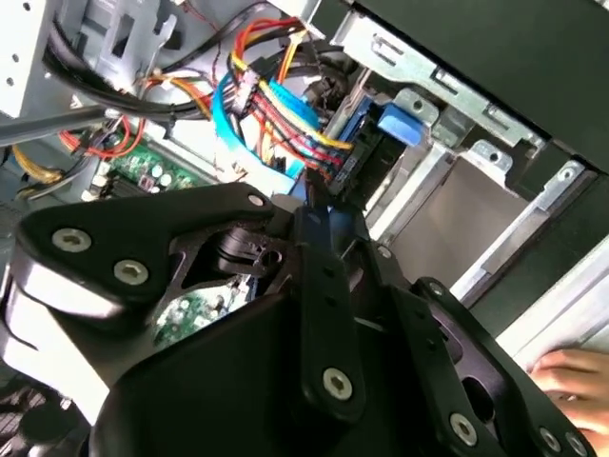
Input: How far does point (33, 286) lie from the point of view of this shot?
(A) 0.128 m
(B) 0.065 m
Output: (B)
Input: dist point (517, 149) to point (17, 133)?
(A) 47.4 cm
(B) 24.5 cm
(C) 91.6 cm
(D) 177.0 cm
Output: (B)
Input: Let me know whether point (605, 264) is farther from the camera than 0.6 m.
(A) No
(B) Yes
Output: (A)
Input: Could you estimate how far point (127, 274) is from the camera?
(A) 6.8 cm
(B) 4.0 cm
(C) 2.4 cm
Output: (A)
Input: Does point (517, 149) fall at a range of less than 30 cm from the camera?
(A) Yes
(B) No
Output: (A)
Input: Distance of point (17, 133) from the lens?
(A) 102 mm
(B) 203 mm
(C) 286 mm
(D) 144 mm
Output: (B)
